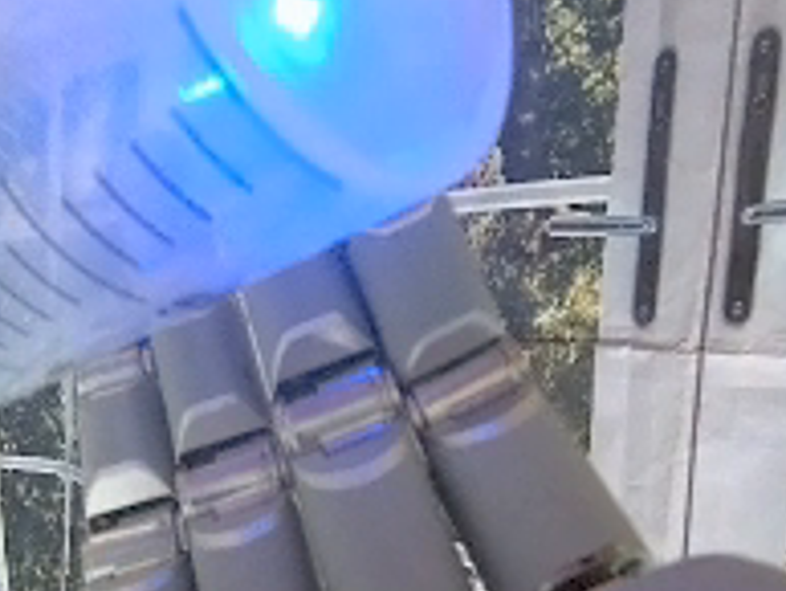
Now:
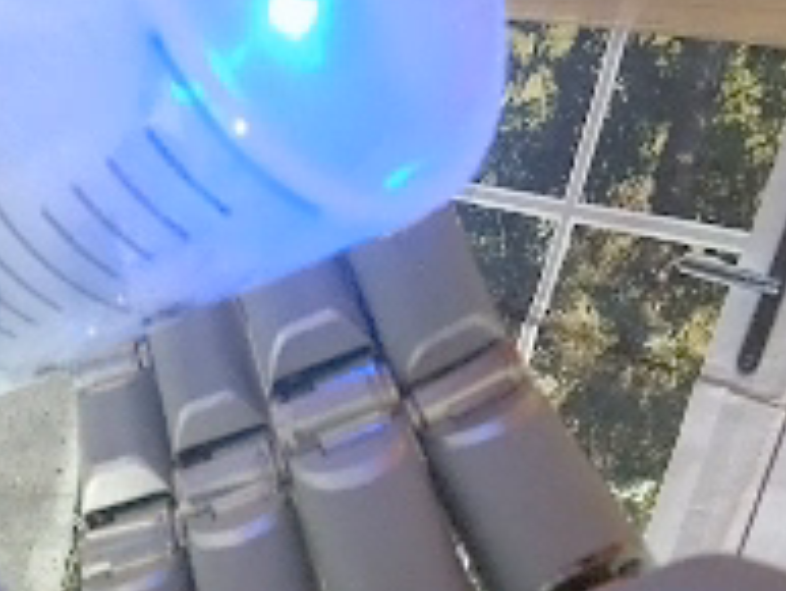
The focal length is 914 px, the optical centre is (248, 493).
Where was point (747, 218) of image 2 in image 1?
[605, 161]
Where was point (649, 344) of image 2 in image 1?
[539, 320]
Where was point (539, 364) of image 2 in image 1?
hidden
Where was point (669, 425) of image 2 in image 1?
[580, 402]
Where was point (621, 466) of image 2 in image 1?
hidden
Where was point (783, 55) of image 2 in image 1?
out of view
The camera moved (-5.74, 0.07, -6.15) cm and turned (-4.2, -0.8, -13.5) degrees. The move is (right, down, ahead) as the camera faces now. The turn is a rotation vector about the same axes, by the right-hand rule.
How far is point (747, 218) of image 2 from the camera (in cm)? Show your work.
Same point in image 1: (605, 161)
Lens distortion: small, but non-square pixels can throw off triangulation
Depth by eye ~ 53.1 cm
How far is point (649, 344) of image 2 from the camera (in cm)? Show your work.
Same point in image 1: (539, 320)
Lens distortion: small, but non-square pixels can throw off triangulation
Depth by eye ~ 56.9 cm
